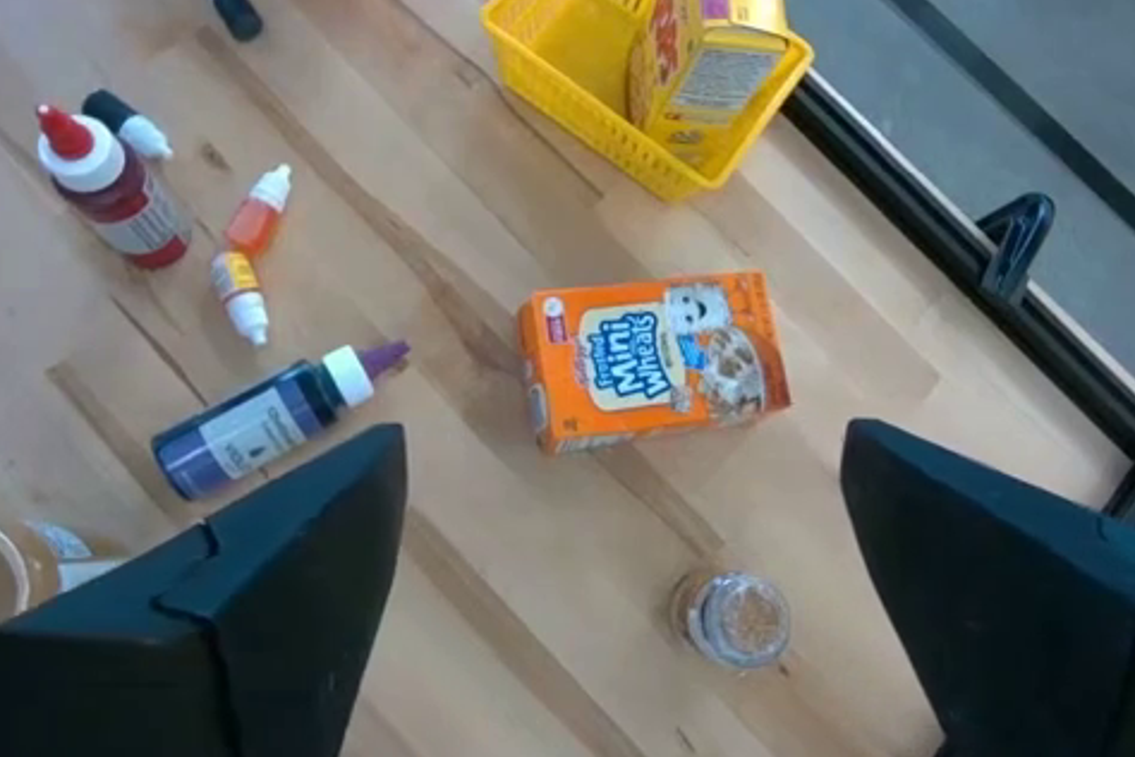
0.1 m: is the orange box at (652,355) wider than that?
no

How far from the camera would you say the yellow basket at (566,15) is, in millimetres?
Close to 466 mm.

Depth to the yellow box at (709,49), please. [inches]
Approximately 13.5 in.

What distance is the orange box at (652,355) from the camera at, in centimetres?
About 37.6 cm from the camera.

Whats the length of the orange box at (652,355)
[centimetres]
12.3 cm, roughly.

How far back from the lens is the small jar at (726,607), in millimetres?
That's 335 mm.

